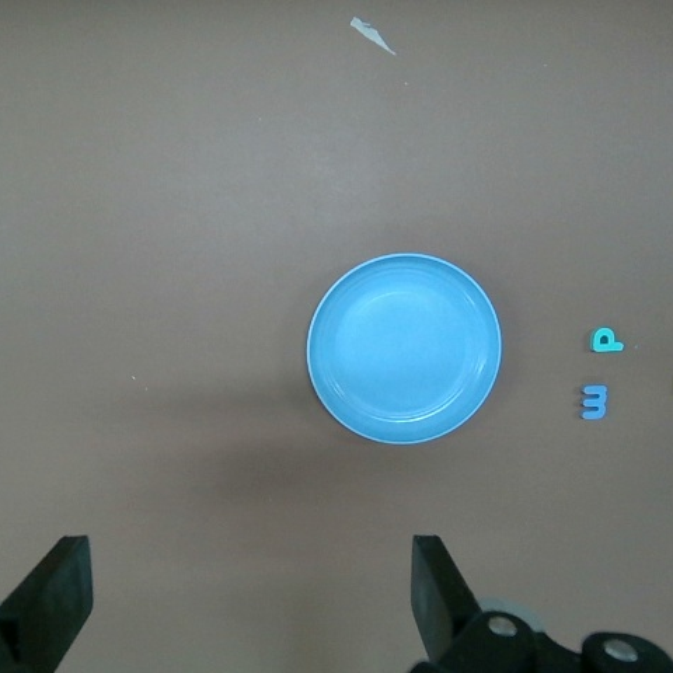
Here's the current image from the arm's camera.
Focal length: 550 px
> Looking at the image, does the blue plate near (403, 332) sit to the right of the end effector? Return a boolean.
true
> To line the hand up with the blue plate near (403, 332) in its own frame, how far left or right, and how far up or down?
right by 130 millimeters and up by 37 millimeters
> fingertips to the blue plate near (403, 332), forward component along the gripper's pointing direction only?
about 407 millimeters
